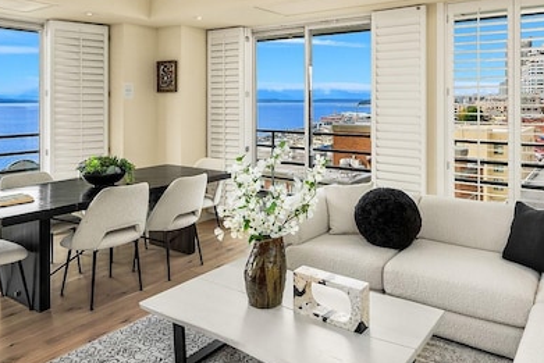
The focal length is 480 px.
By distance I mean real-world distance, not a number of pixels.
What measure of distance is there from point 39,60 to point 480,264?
4.71m

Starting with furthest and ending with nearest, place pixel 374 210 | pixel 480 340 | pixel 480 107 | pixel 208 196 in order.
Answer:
pixel 208 196
pixel 480 107
pixel 374 210
pixel 480 340

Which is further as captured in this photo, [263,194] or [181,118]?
[181,118]

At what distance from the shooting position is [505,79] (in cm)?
372

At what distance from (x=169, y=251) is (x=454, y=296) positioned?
2.51 m

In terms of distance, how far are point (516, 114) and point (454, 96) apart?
0.53 meters

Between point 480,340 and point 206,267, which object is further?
point 206,267

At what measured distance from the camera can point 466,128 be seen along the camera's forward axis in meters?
3.96

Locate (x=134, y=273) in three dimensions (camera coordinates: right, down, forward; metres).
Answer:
(-1.12, 0.75, 4.06)

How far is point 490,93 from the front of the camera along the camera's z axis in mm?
3803

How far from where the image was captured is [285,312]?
2.25 metres

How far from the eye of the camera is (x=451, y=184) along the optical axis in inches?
161

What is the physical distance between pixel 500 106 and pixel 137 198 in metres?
2.89

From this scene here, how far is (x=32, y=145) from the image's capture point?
210 inches

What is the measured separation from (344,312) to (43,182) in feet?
10.0

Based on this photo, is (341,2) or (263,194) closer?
(263,194)

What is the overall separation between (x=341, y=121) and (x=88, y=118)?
2746 mm

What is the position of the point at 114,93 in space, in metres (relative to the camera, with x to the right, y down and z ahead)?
(-1.72, -0.97, 5.55)

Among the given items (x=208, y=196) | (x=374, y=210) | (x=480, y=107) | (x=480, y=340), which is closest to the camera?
(x=480, y=340)

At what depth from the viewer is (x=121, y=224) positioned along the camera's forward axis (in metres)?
3.48

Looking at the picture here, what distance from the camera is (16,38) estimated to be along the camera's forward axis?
204 inches

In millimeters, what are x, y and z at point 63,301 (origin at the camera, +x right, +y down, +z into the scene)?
(-1444, 836, 3506)

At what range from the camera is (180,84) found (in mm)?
5599
